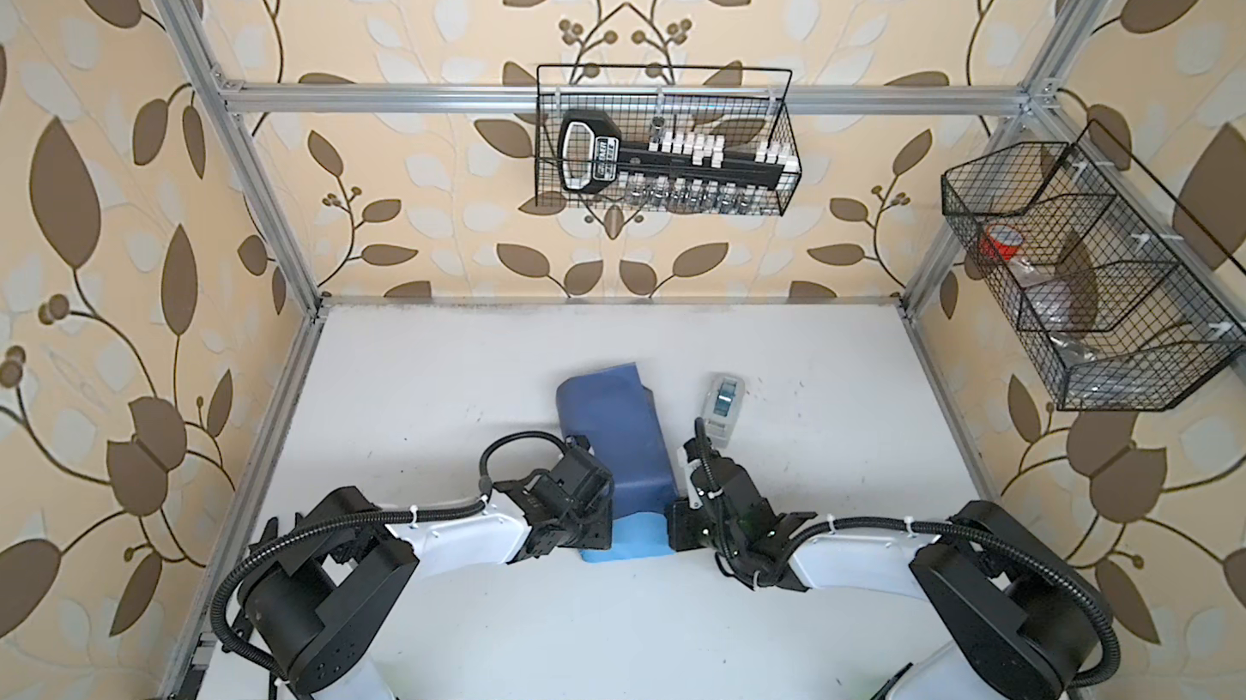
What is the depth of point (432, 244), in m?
1.17
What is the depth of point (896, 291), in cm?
124.8
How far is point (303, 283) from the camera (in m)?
1.21
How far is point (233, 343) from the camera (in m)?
1.02
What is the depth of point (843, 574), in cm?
60.1
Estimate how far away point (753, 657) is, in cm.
81.9
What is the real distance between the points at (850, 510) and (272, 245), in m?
1.07
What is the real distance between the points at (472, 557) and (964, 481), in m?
0.81
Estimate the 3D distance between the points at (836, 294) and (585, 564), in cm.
74.9
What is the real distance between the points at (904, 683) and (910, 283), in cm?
82.7
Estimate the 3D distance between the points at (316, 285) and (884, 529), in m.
1.09
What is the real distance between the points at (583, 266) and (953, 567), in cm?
84.5
